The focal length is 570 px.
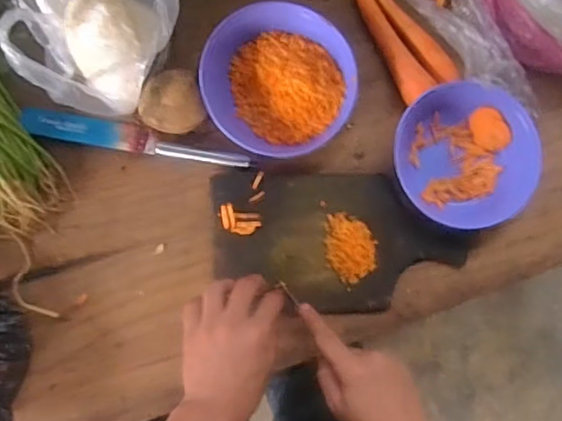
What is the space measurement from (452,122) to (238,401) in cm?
36.1

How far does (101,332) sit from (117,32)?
0.935 feet

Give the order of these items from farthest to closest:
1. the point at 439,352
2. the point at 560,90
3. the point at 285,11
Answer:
the point at 439,352 → the point at 560,90 → the point at 285,11

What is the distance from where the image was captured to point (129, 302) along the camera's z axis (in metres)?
0.590

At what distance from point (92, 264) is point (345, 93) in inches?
11.97

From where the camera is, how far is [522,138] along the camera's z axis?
22.72 inches

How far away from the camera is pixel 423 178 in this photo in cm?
60.1

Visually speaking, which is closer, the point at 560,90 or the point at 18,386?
the point at 18,386

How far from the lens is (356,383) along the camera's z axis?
19.58 inches

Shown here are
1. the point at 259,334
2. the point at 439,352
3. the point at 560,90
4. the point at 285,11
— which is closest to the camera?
the point at 259,334

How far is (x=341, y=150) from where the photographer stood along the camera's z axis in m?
0.615

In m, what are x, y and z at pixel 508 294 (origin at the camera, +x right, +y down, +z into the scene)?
(0.613, 0.226, 1.463)

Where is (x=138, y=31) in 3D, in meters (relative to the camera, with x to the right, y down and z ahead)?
(-0.128, -0.164, 0.563)

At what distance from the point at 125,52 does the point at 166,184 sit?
13.1 cm

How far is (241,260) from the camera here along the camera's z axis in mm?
574

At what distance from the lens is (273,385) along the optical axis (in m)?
1.009

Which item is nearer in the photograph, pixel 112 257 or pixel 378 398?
pixel 378 398

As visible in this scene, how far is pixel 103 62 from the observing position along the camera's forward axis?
1.861 ft

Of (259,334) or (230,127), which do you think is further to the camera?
(230,127)

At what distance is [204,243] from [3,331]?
0.660 feet

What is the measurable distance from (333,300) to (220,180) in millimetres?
167

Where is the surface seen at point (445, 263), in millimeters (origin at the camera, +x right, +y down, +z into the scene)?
(178, 57, 595)

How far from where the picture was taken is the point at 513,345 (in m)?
1.460
